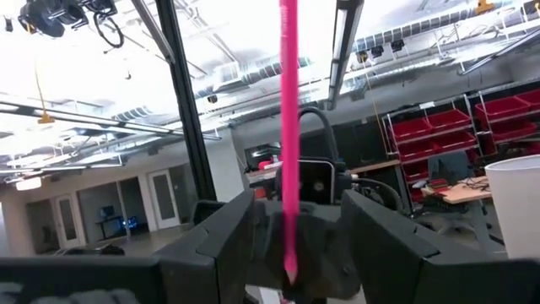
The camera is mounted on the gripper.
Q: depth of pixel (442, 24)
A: I'd say 375.8 cm.
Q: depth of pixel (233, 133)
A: I'd say 555.3 cm.
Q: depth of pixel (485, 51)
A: I'd say 461.8 cm.
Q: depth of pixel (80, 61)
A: I'd say 310.4 cm.
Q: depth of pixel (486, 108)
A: I'd say 400.0 cm.
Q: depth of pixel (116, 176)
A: I'd say 527.3 cm.
